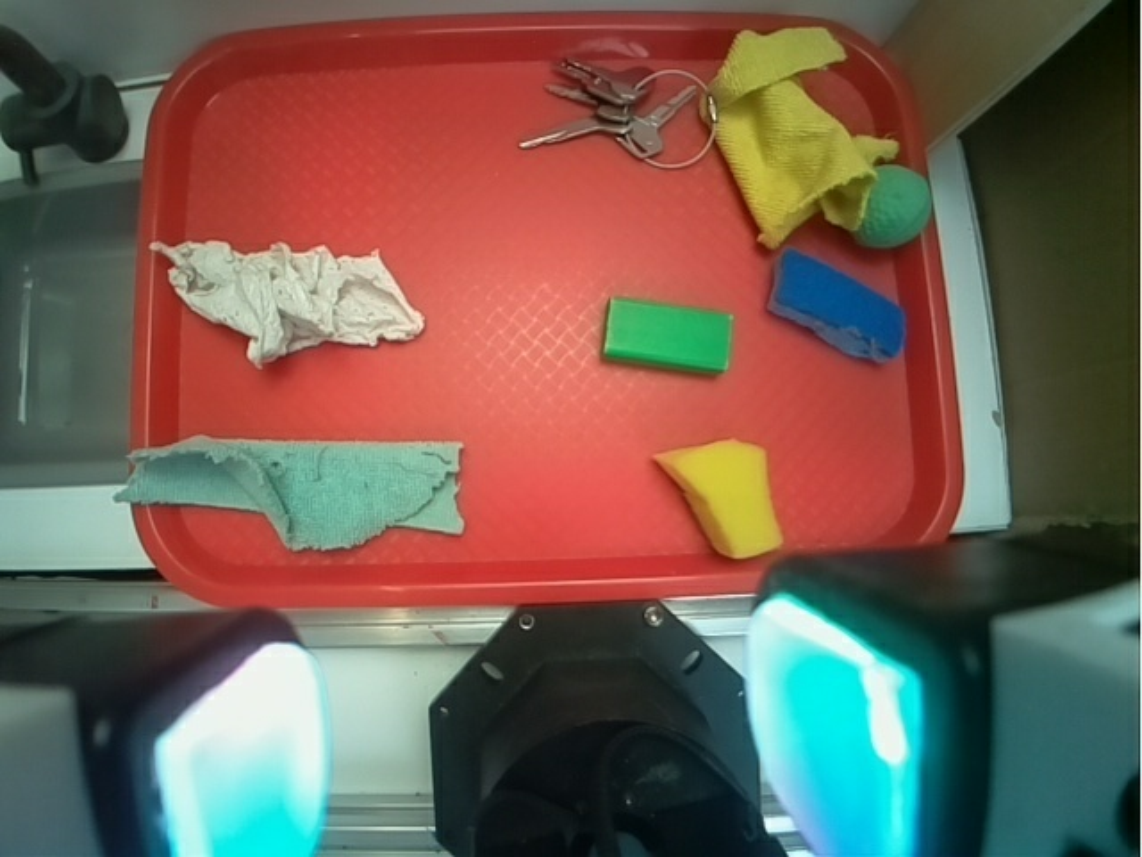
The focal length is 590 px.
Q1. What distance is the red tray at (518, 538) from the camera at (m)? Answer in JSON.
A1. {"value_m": 0.288}

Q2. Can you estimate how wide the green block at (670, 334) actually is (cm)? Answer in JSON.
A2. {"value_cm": 3.1}

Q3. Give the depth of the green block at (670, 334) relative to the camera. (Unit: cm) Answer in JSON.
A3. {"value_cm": 28.3}

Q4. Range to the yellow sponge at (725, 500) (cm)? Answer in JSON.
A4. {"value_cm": 26.5}

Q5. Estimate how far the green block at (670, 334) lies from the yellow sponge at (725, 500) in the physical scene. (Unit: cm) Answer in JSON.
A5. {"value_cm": 8.3}

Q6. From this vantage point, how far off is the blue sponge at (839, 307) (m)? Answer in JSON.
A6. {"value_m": 0.278}

